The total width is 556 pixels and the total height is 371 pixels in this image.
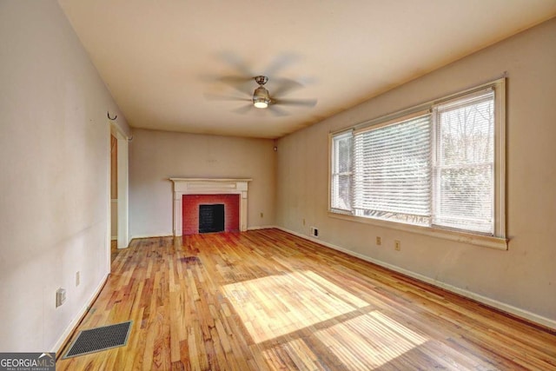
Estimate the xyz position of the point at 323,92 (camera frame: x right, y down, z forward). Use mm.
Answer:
(635, -1295, 3527)

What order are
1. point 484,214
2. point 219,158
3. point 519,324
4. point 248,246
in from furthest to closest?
point 219,158
point 248,246
point 484,214
point 519,324

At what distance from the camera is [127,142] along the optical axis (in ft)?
15.9

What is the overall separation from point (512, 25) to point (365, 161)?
6.98 ft

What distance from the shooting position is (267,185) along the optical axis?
6871 mm

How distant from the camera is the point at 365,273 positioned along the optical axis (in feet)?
10.9

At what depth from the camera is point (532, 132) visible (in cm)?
213

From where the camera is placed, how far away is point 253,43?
233 cm

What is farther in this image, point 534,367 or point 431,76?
point 431,76

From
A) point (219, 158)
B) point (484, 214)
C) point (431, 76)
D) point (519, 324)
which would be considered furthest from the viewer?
point (219, 158)

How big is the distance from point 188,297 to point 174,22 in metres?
2.53

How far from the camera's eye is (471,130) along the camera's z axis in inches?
101

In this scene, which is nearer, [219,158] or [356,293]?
[356,293]

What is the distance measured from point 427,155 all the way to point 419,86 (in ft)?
2.78

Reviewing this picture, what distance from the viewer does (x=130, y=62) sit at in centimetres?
267

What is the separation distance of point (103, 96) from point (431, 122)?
154 inches

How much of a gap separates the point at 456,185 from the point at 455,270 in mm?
897

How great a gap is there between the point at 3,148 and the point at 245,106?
3.17 meters

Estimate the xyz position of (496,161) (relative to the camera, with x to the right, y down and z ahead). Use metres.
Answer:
(2.02, -0.23, 2.34)

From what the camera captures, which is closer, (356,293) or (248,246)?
(356,293)

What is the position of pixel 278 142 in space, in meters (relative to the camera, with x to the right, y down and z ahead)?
(0.01, -1.16, 6.74)

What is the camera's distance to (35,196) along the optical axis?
4.84 feet

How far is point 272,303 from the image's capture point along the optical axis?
2.50 meters
